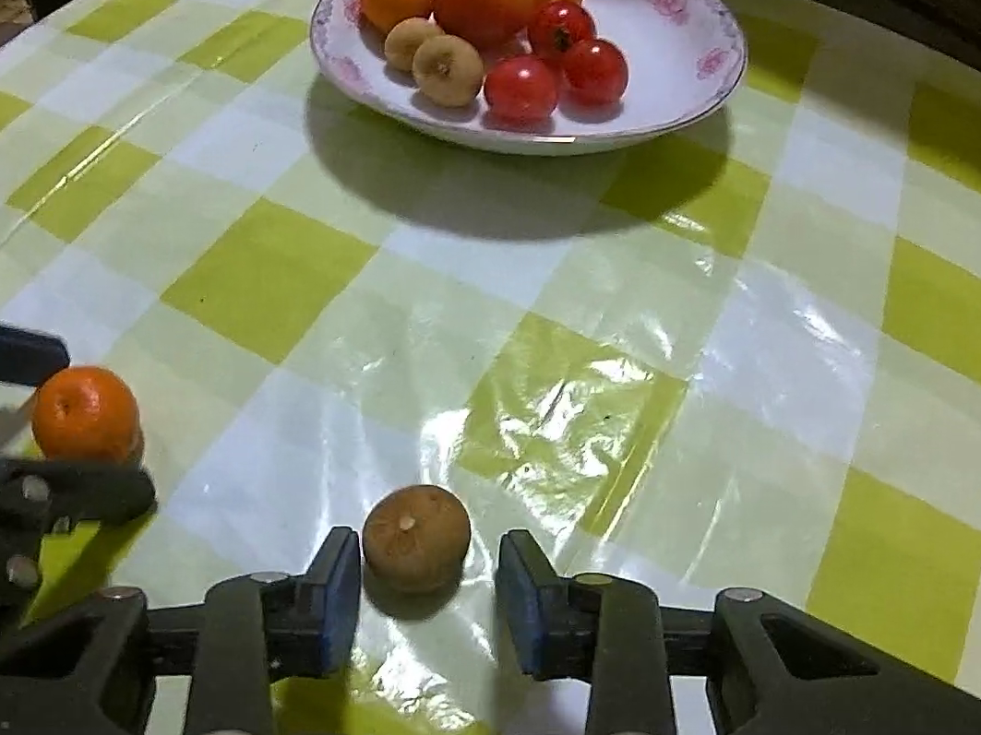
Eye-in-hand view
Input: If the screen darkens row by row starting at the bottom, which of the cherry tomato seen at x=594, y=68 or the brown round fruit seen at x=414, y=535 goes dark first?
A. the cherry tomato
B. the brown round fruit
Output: B
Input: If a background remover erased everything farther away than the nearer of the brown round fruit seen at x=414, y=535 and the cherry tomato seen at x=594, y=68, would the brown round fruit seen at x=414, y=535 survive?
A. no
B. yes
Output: B
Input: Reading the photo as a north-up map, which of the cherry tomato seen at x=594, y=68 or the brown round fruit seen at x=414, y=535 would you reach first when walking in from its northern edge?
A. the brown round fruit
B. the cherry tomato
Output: B
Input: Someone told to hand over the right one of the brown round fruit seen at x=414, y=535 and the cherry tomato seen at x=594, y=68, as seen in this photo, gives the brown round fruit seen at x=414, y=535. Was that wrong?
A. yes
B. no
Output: A
